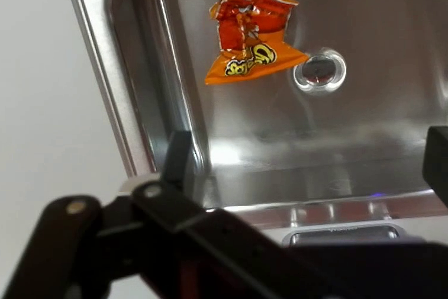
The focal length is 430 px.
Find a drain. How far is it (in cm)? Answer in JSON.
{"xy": [319, 73], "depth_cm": 55.2}
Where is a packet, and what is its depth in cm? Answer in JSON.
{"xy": [251, 14], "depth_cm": 49.6}
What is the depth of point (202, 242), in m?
0.088
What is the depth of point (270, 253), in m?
0.085
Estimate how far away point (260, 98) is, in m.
0.574
